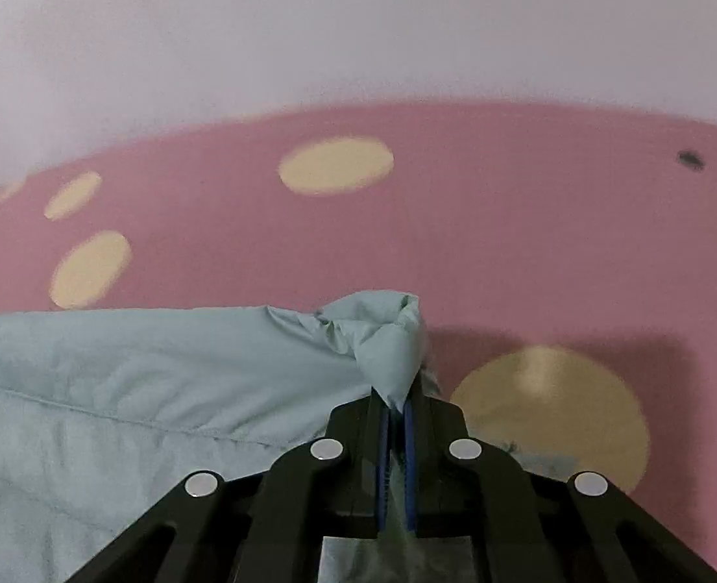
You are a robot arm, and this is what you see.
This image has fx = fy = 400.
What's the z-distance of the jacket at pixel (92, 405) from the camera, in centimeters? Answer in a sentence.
The camera sees the jacket at pixel (92, 405) at a depth of 20.9 cm.

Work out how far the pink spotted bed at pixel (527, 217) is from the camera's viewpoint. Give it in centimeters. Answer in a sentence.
Along the camera's viewing axis, the pink spotted bed at pixel (527, 217) is 27.4 cm out.

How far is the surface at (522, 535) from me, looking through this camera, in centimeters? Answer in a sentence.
The camera sees the surface at (522, 535) at a depth of 5.5 cm.

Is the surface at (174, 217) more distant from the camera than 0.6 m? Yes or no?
no

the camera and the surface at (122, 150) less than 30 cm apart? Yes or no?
no

